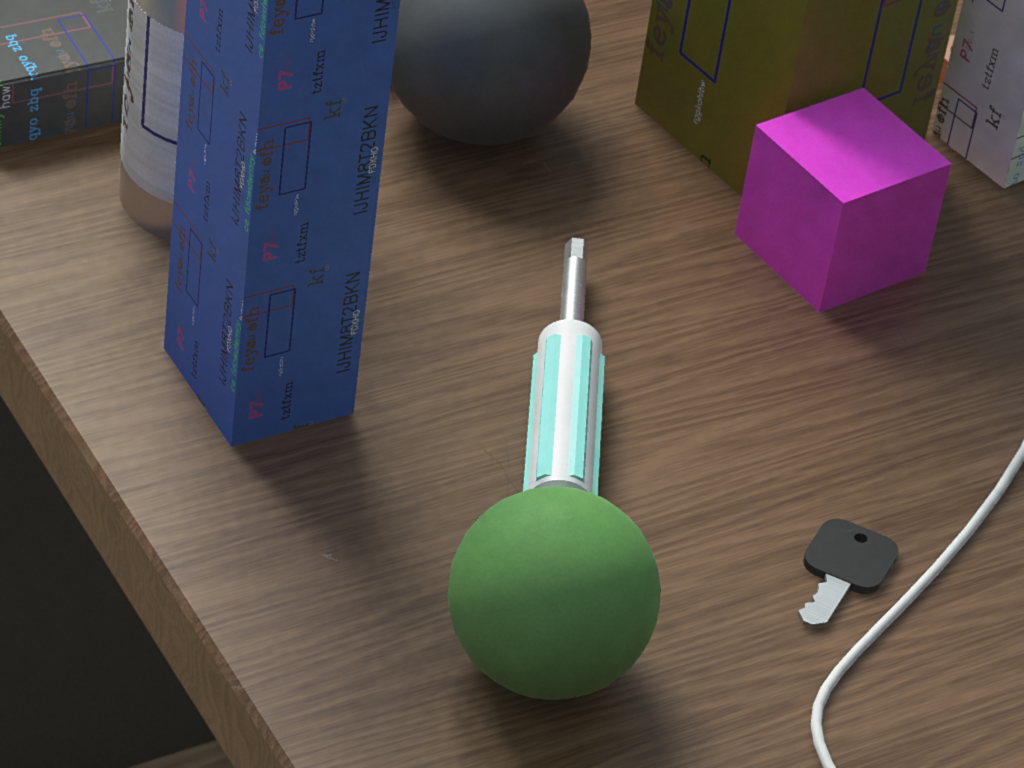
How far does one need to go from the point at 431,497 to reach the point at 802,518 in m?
0.107

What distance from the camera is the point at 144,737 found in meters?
1.978

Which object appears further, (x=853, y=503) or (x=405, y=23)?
(x=405, y=23)

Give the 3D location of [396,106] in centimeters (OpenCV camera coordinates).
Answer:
(-3.7, -9.0, 115.0)

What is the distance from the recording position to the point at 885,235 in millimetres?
1090

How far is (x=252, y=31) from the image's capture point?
930mm

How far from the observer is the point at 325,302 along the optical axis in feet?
3.275

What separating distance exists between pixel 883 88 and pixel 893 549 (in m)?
0.180

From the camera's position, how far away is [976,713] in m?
0.971

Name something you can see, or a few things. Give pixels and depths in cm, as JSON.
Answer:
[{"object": "key", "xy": [844, 566], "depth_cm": 100.5}, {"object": "screwdriver", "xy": [567, 390], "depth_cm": 102.3}]

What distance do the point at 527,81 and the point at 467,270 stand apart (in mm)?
62

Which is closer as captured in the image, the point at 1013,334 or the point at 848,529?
the point at 848,529

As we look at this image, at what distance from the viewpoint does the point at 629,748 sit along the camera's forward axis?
3.106ft

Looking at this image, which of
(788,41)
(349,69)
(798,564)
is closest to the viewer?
(349,69)

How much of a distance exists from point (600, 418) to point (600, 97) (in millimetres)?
175

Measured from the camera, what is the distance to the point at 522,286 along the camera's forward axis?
1.088 meters

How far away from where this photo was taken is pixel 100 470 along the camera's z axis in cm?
100.5

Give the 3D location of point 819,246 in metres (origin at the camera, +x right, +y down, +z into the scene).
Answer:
(0.094, -0.042, 1.084)
